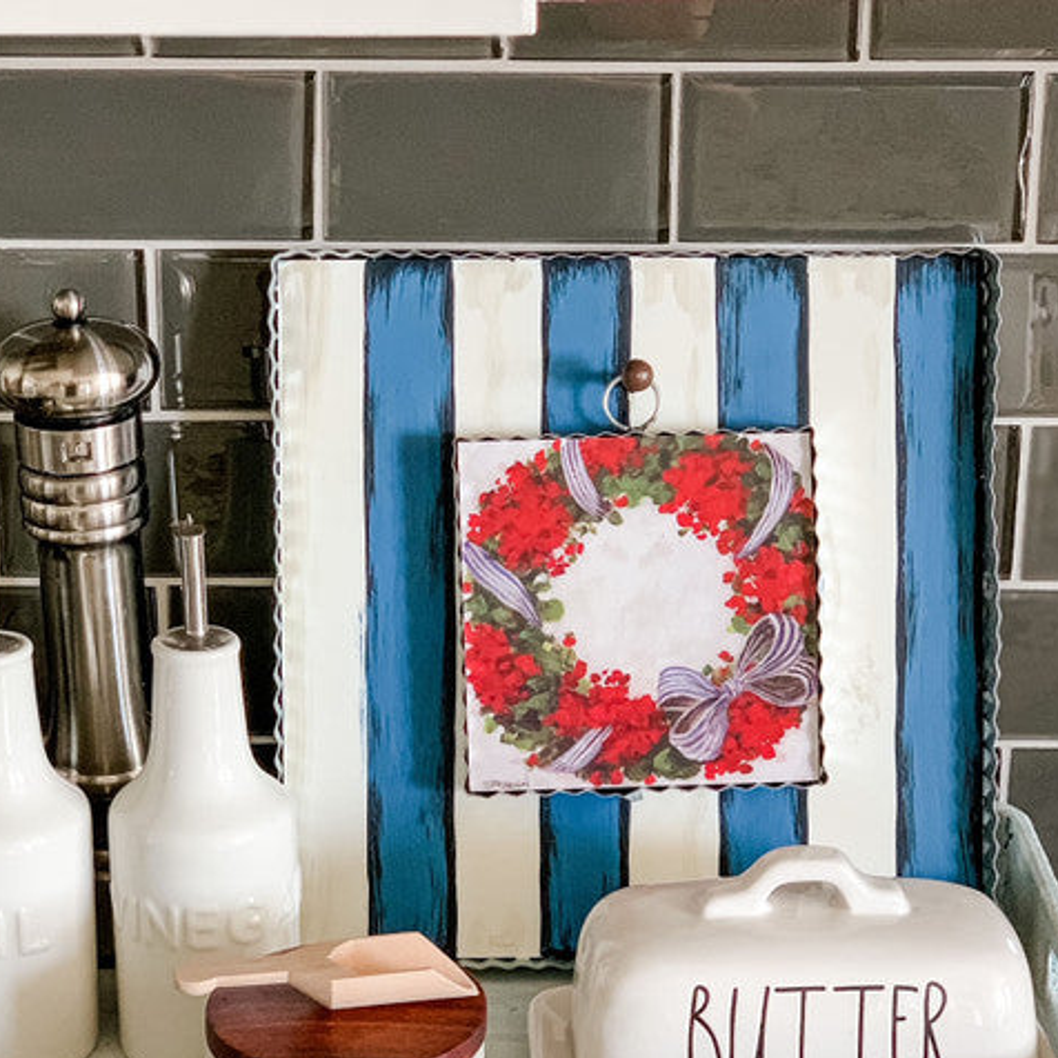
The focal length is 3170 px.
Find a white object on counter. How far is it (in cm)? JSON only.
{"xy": [803, 1003], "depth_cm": 103.7}
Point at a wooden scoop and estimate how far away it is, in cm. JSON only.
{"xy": [343, 972], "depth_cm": 103.3}
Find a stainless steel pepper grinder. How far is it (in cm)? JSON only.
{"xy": [85, 530], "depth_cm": 112.6}
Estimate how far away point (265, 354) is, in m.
1.161
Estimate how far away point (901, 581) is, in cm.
116.3
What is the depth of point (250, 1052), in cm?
100.3
